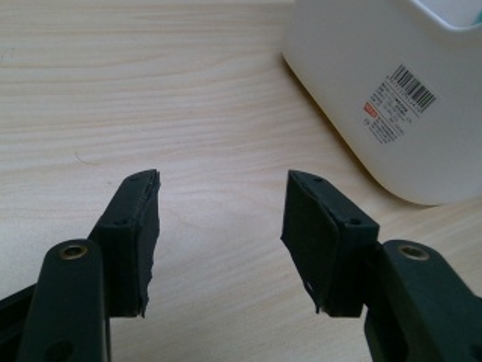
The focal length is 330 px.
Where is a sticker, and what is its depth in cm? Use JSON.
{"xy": [401, 100], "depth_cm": 15.8}
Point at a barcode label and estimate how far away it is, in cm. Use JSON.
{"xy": [402, 77], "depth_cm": 15.5}
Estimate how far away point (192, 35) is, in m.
0.25
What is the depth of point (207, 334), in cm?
13.1
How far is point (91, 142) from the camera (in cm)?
17.5
